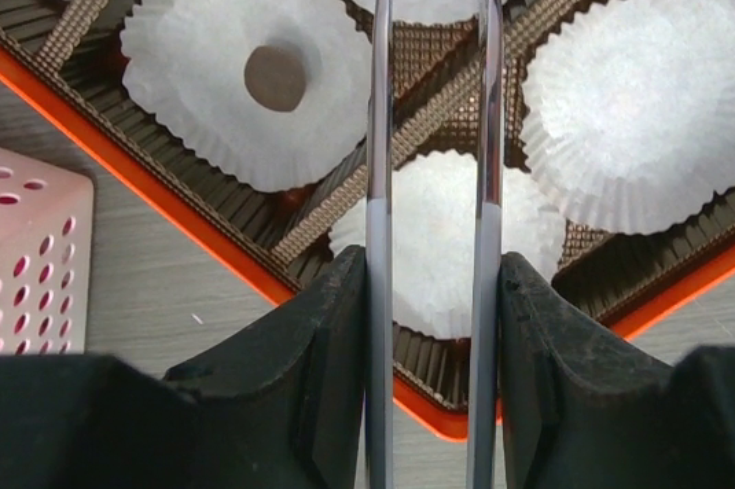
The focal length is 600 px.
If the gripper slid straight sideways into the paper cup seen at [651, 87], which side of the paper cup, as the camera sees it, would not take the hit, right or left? right
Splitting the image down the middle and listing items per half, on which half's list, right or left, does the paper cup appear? right
